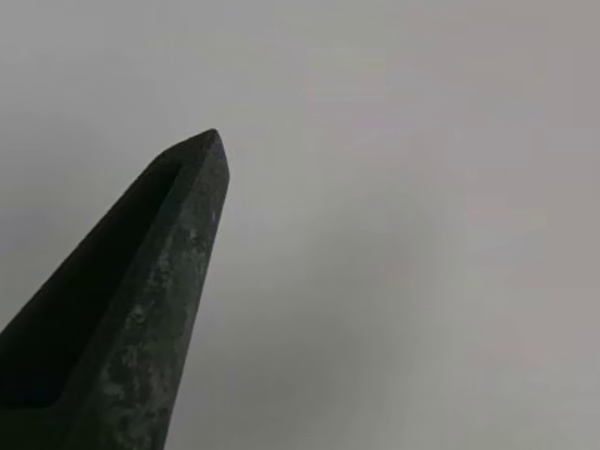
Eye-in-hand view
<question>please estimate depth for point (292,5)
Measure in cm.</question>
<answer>31.8 cm</answer>
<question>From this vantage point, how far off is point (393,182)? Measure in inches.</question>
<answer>11.3 in</answer>
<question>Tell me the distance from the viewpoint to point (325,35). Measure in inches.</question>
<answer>12.3 in</answer>
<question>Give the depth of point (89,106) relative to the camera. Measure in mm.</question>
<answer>317 mm</answer>
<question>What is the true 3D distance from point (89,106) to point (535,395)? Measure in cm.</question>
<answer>19.0 cm</answer>
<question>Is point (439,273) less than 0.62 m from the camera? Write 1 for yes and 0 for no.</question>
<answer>1</answer>
